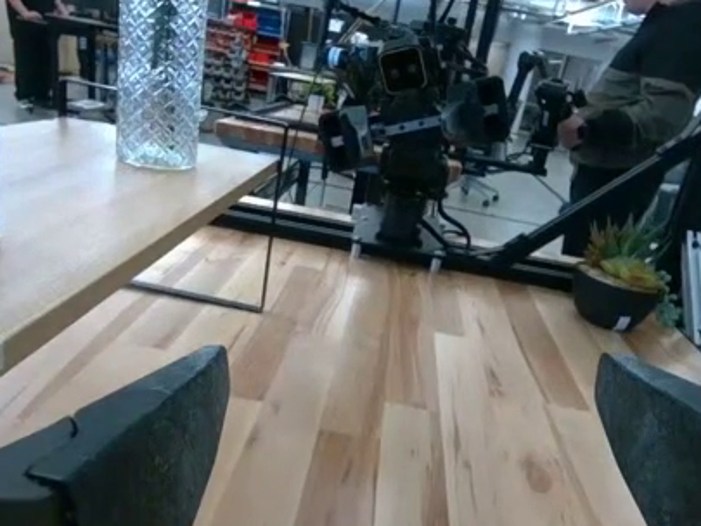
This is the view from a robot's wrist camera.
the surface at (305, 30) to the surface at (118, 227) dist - 3.81 metres.
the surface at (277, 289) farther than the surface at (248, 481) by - 0.27 metres.
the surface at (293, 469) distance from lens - 0.35 metres.
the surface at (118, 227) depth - 0.28 metres.
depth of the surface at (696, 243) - 0.69 metres.
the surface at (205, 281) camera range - 0.60 metres.
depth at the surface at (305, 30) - 3.78 metres.
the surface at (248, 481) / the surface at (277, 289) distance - 0.29 metres.
